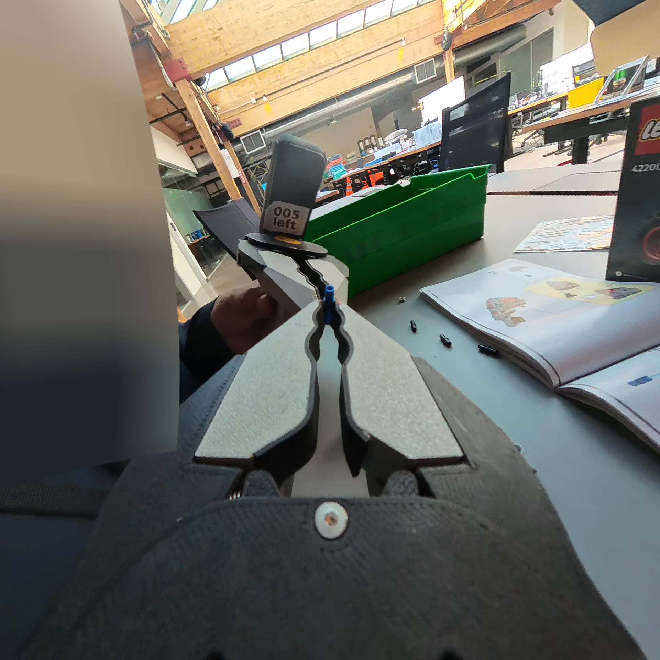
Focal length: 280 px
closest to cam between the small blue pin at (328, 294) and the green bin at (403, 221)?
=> the small blue pin
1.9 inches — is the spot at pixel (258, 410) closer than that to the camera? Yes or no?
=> no
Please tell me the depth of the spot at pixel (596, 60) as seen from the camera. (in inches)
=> 57.7 inches
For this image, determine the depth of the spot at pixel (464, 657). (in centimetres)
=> 3.6 centimetres
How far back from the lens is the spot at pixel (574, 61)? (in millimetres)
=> 3630 millimetres
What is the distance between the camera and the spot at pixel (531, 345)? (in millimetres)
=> 202 millimetres
